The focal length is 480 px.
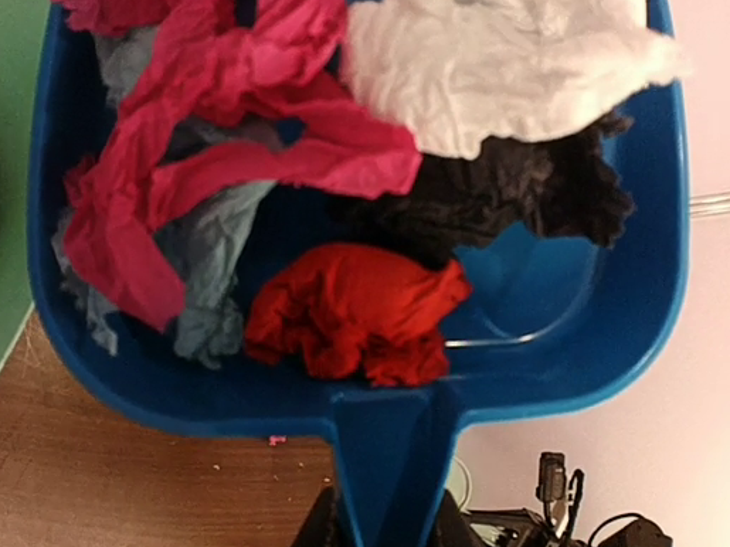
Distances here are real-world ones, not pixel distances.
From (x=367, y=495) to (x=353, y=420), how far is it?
14 mm

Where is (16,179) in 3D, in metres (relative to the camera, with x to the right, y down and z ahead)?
(-0.208, -0.054, 0.229)

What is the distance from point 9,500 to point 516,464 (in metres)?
0.849

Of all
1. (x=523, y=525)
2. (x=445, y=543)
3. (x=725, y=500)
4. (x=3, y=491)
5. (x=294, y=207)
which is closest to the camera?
(x=445, y=543)

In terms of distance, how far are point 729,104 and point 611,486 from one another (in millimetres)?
696

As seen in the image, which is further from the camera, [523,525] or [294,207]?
[523,525]

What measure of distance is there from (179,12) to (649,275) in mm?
101

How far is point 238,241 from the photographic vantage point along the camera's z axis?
82 mm

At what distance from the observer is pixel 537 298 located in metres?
0.098

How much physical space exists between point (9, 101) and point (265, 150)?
23.9cm

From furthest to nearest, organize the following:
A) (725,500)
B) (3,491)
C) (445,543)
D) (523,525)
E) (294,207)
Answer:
(725,500) → (523,525) → (3,491) → (294,207) → (445,543)

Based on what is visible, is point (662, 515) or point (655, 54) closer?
point (655, 54)

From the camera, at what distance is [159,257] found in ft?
0.251

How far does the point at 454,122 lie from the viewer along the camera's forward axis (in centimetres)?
7.3

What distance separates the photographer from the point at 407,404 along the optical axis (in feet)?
0.250

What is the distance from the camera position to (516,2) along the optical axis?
2.78 inches

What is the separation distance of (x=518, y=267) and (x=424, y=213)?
1.13 inches

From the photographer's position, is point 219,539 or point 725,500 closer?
point 219,539

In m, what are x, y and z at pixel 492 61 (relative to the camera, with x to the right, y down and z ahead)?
(0.021, -0.035, 0.071)

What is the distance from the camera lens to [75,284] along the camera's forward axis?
2.76 inches

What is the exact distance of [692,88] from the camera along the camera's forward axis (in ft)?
1.813

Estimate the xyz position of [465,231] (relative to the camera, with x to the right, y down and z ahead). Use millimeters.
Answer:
(18, -7, 83)

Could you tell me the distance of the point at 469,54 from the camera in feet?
0.236
